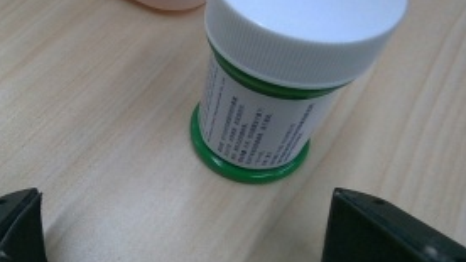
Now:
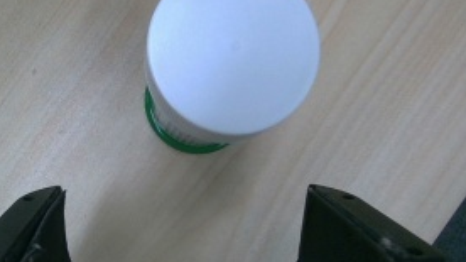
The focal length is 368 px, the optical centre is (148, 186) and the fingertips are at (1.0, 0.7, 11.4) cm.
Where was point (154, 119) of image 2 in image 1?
[205, 139]
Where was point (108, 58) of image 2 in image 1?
[149, 98]
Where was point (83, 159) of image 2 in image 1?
[119, 192]
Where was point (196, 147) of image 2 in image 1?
[259, 167]
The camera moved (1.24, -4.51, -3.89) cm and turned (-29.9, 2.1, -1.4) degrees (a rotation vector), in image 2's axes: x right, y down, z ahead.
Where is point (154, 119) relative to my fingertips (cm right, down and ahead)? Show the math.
Match in image 1: (205, 139)
Lens distortion: small
With the camera's turn undone = (205, 139) rotated by (29.9, -2.1, 1.4) degrees = (207, -90)
Shift in y = -90 - 119 = -209 px
Pixels from centre = -90 - 186 = -276 px
Depth = (focal length · move down - pixels from centre · move ahead) / shift = (368 · (-4.51) - (-276) · (-3.89)) / (-209) = (-1659.68 - 1073.64) / (-209) = -2733.32 / (-209) = 13.1 cm
Right of the camera = (x - centre x) · depth / focal length = (154 - 148) · 13.1 / 368 = 0.2 cm
Down from the camera = (y - centre y) · depth / focal length = (119 - 186) · 13.1 / 368 = -2.4 cm
Offset = (right, down, depth) - fingertips = (0.2, -2.4, 13.1) - (1.0, 0.7, 11.4) = (-0.8, -3.1, 1.7) cm
Would the fingertips close on that exact spot? no
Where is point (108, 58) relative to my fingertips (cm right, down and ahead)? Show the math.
Match in image 1: (149, 98)
Lens distortion: small
With the camera's turn undone = (149, 98) rotated by (29.9, -2.1, 1.4) degrees = (139, -162)
Shift in y = -162 - 58 = -220 px
Pixels from centre = -162 - 186 = -348 px
Depth = (focal length · move down - pixels from centre · move ahead) / shift = (368 · (-4.51) - (-348) · (-3.89)) / (-220) = (-1659.68 - 1353.72) / (-220) = -3013.4 / (-220) = 13.7 cm
Right of the camera = (x - centre x) · depth / focal length = (108 - 148) · 13.7 / 368 = -1.5 cm
Down from the camera = (y - centre y) · depth / focal length = (58 - 186) · 13.7 / 368 = -4.8 cm
Offset = (right, down, depth) - fingertips = (-1.5, -4.8, 13.7) - (1.0, 0.7, 11.4) = (-2.5, -5.5, 2.3) cm
Would the fingertips close on that exact spot? no
